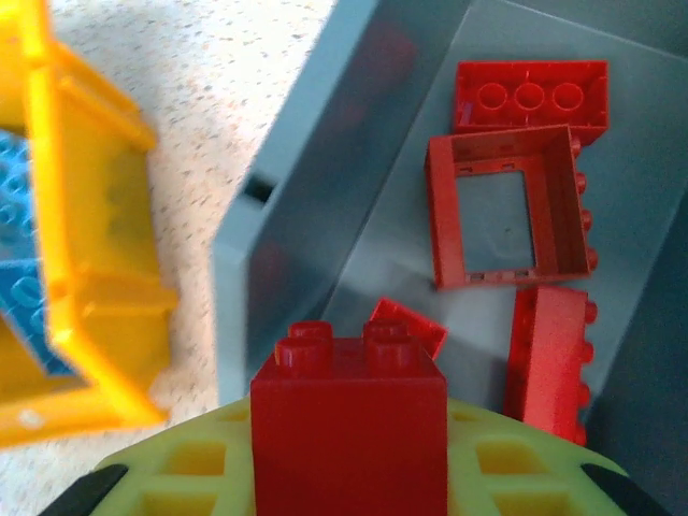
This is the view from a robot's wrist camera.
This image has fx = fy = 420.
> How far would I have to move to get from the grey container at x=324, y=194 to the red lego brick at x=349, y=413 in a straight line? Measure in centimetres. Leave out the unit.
8.2
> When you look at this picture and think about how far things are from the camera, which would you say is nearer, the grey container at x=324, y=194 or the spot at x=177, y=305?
grey container at x=324, y=194
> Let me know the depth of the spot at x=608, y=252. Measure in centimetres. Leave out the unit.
19.2
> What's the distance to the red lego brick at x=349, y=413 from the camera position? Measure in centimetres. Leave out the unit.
5.8
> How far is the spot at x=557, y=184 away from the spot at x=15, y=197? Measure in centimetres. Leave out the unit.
26.4
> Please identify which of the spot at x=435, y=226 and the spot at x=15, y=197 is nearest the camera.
spot at x=435, y=226
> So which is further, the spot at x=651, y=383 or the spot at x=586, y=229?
spot at x=586, y=229
